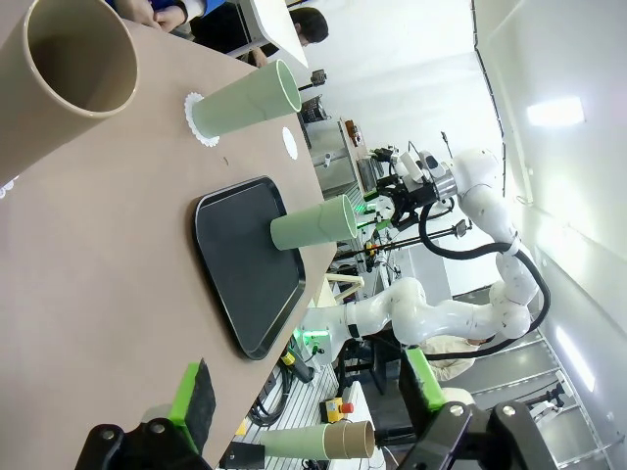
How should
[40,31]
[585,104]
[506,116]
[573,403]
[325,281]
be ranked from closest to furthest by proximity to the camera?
[40,31], [325,281], [585,104], [573,403], [506,116]

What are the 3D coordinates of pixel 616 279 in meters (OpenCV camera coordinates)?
(2.396, 0.317, 2.028)

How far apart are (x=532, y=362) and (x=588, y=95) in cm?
272.9

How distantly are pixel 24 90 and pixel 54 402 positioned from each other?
0.24m

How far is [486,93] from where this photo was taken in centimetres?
275.2

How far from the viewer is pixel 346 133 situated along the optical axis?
2.18m

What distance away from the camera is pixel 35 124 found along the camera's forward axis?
0.13 m

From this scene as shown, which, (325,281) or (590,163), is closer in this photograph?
(325,281)

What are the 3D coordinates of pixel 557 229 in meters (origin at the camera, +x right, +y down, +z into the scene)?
(2.489, -0.097, 2.985)

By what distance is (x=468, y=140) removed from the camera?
2.93 m

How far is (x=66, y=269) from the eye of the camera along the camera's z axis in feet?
0.86

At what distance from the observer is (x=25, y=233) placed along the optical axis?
22.7cm

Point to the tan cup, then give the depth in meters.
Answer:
[69, 77], 0.186 meters

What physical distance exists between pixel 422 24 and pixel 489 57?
1.32 m

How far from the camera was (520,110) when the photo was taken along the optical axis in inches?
121.64

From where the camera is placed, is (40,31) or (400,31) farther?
(400,31)

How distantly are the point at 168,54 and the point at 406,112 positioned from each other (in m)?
2.77

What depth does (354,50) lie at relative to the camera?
269.4 cm
